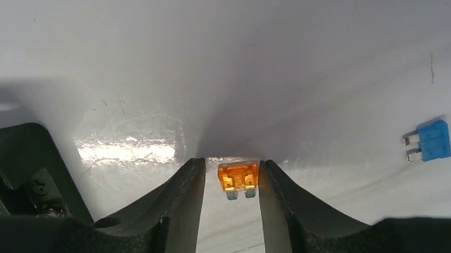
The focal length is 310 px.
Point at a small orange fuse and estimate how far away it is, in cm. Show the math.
Location: (237, 175)
Edges: (237, 162), (240, 191)
Span in the image = √((240 - 237)² + (191 - 162)²) = 29 px
Real span ≈ 1.4 cm
Depth = focal length × real span / span in the image = 310 × 1.4 / 29 = 15.0 cm
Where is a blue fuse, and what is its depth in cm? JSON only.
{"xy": [430, 137], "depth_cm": 14.2}
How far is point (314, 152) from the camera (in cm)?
14.8
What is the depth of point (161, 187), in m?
0.102
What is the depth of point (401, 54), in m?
0.128
